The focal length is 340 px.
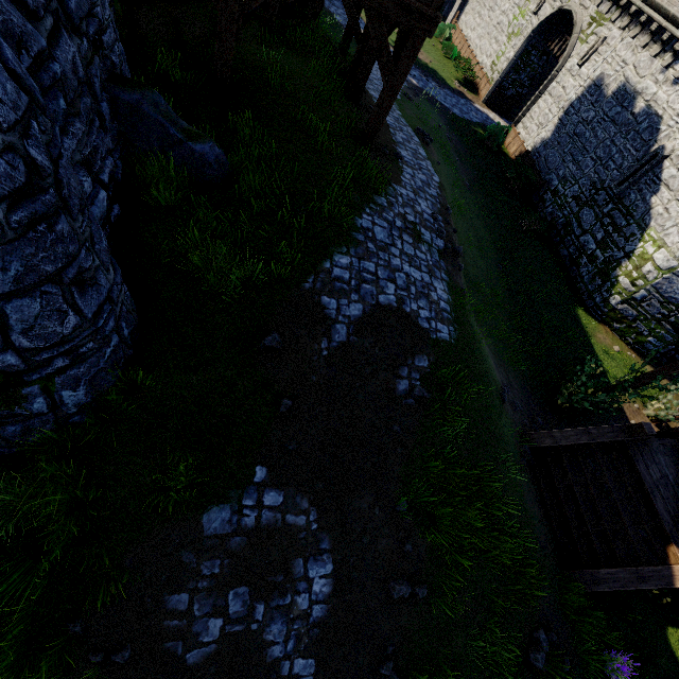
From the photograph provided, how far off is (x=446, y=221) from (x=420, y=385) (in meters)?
5.47

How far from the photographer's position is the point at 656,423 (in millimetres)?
14016

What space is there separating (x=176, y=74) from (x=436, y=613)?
37.9 ft

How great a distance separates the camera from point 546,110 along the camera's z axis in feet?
68.1

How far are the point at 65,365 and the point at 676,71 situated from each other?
23.9 metres

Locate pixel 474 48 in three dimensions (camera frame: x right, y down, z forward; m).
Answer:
(11.34, -24.41, 28.45)

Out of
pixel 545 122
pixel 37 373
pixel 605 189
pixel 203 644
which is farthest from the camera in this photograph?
pixel 545 122

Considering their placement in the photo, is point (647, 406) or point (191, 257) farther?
point (647, 406)

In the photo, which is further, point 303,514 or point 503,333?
point 503,333

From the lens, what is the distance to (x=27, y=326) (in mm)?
3471

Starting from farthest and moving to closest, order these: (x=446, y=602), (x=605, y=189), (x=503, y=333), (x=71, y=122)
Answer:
(x=605, y=189) > (x=503, y=333) > (x=446, y=602) > (x=71, y=122)

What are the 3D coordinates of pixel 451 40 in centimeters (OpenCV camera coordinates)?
(990, -2640, 3002)

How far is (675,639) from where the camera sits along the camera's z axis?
25.8ft

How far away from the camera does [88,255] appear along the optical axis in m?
3.89

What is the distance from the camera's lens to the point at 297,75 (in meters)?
9.30

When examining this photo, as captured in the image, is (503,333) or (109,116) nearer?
(109,116)

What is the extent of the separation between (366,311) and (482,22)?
115 ft

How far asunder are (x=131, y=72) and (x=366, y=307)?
21.6 ft

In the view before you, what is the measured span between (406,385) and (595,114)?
68.7 feet

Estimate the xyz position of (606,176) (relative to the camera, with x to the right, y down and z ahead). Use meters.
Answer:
(13.29, -8.11, 16.91)

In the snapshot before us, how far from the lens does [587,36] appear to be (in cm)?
1897

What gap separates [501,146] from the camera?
2289 cm

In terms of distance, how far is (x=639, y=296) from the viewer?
15.2m
